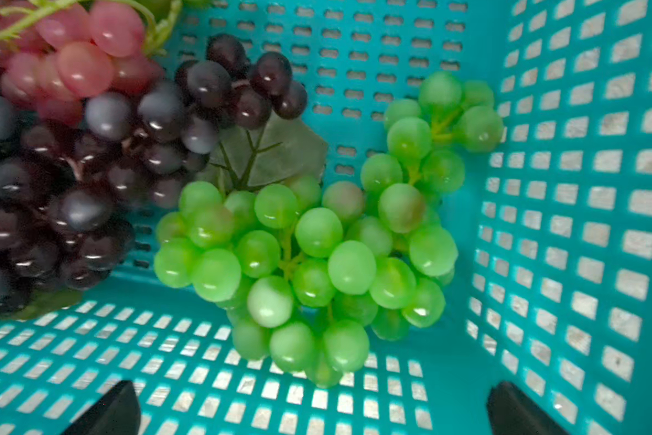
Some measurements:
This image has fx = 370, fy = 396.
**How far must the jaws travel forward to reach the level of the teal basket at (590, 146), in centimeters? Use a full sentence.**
The gripper's remaining advance to be level with the teal basket at (590, 146) is 6.3 centimeters.

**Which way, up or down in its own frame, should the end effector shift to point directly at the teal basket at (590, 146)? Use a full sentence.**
To aim directly at the teal basket at (590, 146), the end effector must shift, in its own frame, up.

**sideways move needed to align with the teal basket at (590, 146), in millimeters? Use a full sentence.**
The side offset from the fingertips to the teal basket at (590, 146) works out to 92 millimeters right.

